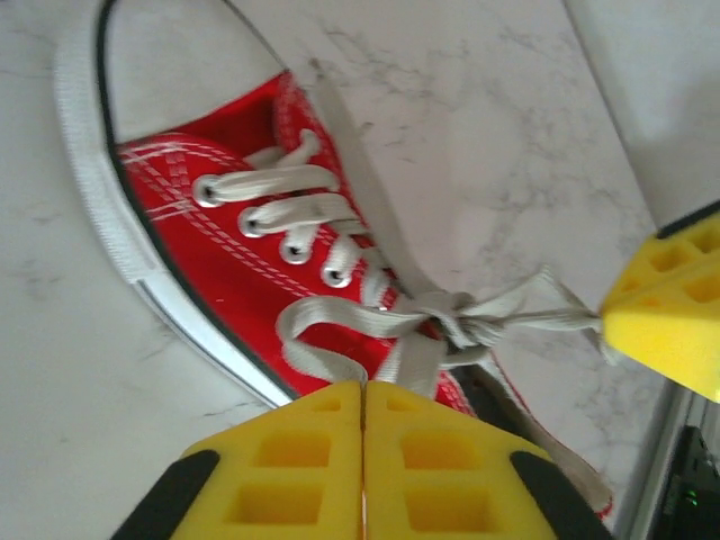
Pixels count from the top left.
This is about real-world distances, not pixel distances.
[request] What's the spatial distance between the spot at [690, 127] and the spot at [249, 126]? Reply in plain English.
[reply] That's roughly 0.587 metres.
[request] How far is the spot at [314, 51] from me, looking through this camera? Reply in plain English.
[reply] Roughly 0.229 metres.
[request] Tell me the distance between the camera and the spot at [249, 126]. Reply in plain English.
[reply] The camera is 0.145 metres from the spot at [249, 126].
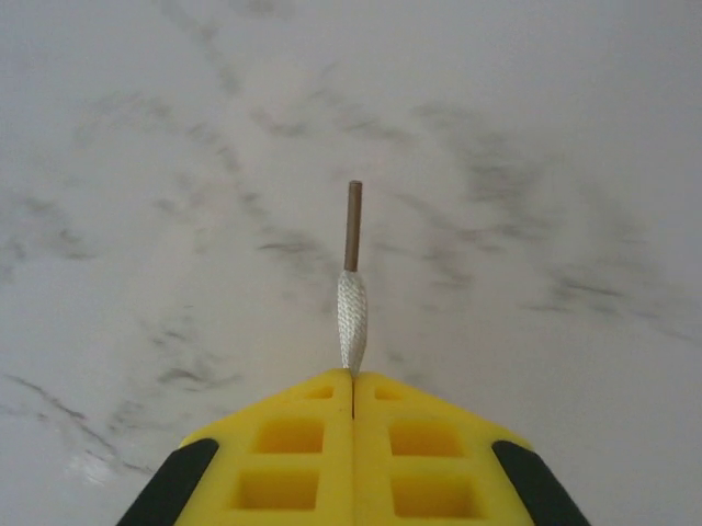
[request] What's the spatial distance between the spot at [647, 148] and the spot at [281, 63]? Reply in plain English.
[reply] That's roughly 0.106 metres.
[request] How far is the spot at [395, 333] from me, looking through this camera? Reply in plain English.
[reply] Roughly 0.114 metres.
[request] Tell me the distance between the camera and the spot at [443, 44]. Reply in plain English.
[reply] The camera is 0.116 metres from the spot at [443, 44].
